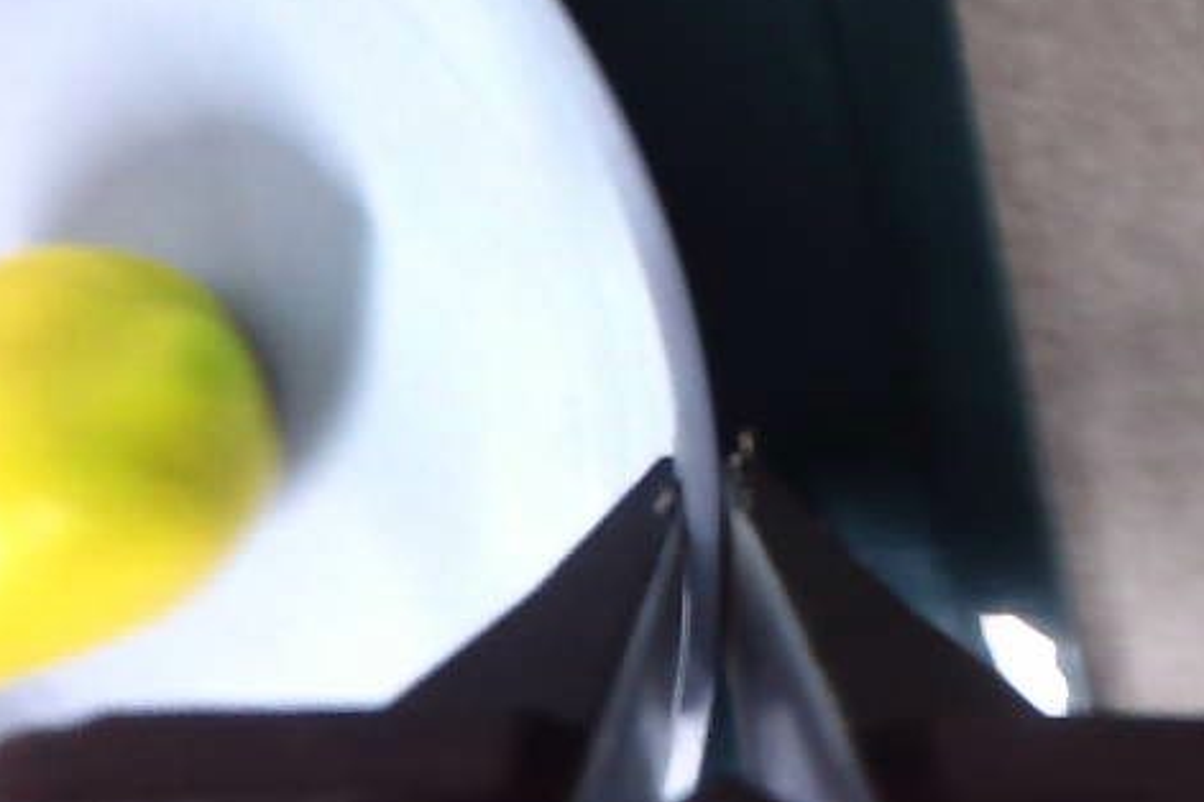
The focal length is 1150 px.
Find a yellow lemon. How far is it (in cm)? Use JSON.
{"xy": [47, 450], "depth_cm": 12.6}
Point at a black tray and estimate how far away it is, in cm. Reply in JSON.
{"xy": [814, 39], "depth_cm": 12.9}
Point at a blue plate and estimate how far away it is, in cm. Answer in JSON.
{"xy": [382, 39], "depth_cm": 14.6}
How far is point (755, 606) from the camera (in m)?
0.11
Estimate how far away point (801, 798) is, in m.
0.09
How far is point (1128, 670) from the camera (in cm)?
12.9
